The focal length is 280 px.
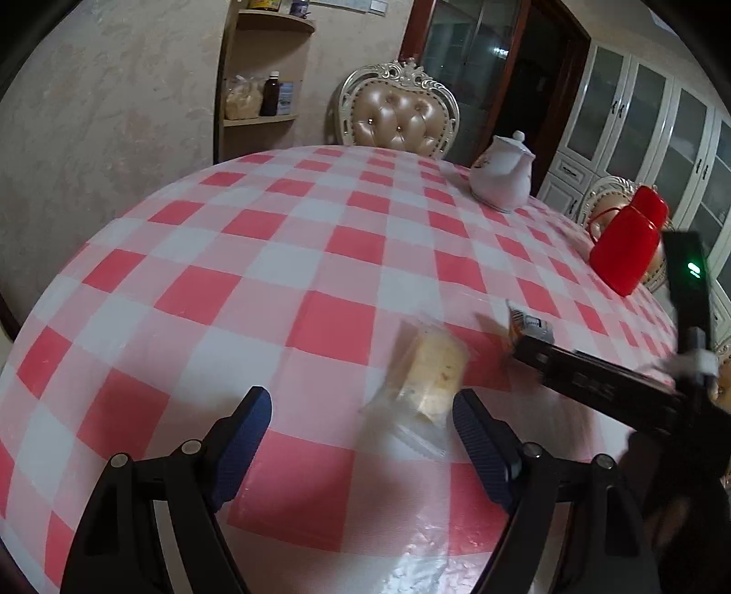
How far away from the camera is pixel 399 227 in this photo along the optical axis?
13.27 inches

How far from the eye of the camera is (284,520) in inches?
4.25

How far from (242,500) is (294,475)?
3.2 centimetres

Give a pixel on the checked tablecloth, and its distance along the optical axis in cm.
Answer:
[274,256], 24.8 cm

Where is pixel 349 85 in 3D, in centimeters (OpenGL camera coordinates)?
(-4.7, 91.8, -85.5)

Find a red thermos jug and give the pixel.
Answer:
[628, 247]

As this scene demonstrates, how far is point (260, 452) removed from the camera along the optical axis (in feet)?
0.429

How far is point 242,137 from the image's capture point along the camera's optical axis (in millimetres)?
731

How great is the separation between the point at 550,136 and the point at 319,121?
1.929m

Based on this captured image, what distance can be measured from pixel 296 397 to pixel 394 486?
0.077 meters

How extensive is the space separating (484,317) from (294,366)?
0.178 metres

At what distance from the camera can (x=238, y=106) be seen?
0.600 m

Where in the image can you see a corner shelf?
(261, 73)

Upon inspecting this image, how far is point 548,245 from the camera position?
0.452 m

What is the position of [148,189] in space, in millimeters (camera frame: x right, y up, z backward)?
(-601, 352, -569)

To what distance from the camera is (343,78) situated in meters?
0.846

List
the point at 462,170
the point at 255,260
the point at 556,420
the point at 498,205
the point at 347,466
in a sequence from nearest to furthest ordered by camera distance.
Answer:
1. the point at 347,466
2. the point at 556,420
3. the point at 255,260
4. the point at 498,205
5. the point at 462,170

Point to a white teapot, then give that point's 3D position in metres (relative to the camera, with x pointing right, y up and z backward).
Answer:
(501, 176), at (0.265, 0.259, -0.436)

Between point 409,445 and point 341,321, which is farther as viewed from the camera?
point 341,321

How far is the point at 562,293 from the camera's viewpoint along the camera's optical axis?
32.8cm

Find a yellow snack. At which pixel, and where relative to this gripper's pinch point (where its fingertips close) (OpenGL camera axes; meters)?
(432,371), offset (0.044, -0.001, -0.038)

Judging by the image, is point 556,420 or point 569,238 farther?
point 569,238
